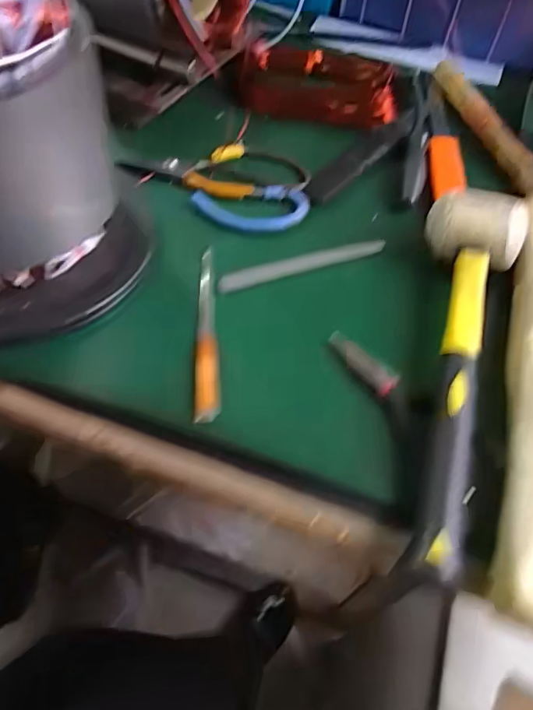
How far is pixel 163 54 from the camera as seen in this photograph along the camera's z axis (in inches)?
19.04

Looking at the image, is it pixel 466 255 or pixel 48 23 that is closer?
pixel 48 23

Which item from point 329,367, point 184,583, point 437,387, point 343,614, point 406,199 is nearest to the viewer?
point 437,387

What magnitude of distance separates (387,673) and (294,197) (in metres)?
0.744

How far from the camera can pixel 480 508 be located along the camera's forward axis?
28.8 centimetres

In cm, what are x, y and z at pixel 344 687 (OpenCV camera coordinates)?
(12.5, 53.7, 82.6)

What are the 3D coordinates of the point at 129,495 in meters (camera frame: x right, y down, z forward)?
(-0.281, 0.289, 1.051)

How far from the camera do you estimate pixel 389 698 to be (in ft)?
2.546

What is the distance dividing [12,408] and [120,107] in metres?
0.320

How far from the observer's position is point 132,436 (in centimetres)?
30.6

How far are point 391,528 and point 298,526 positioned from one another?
5.2 centimetres

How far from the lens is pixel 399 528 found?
28.3 cm

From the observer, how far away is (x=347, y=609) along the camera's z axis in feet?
2.558

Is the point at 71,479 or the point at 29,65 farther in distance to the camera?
the point at 71,479

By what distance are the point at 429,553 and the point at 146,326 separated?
264 mm

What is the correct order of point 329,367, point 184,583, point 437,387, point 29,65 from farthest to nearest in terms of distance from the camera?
1. point 184,583
2. point 329,367
3. point 437,387
4. point 29,65

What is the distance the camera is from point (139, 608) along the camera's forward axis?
0.956 metres

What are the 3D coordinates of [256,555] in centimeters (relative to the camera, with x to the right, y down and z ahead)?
(-2.0, 41.3, 105.6)

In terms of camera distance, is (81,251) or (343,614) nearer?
(81,251)

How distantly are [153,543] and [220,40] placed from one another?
0.868m

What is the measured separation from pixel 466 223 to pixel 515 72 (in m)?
0.386

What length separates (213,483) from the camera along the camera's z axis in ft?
0.981

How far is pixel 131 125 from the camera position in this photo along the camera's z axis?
50.4 centimetres
